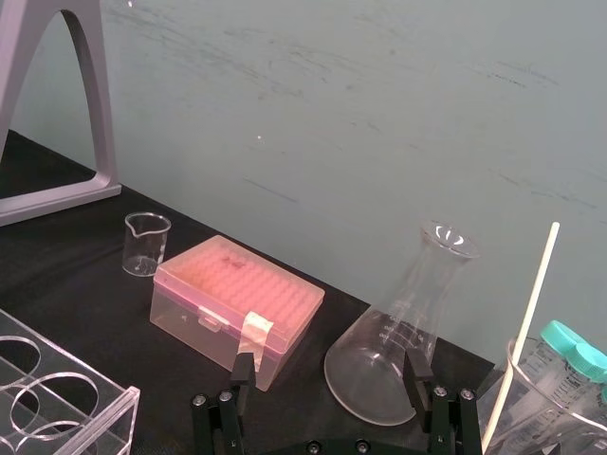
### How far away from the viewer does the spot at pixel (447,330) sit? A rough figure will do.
0.69 m.

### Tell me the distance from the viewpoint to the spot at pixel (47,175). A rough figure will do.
0.45 m.

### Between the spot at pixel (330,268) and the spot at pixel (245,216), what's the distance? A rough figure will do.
0.20 m.

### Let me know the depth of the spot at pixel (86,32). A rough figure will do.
0.34 m.

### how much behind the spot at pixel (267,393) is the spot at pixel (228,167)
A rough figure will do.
0.45 m.

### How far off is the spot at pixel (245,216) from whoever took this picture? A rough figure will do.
0.76 m.

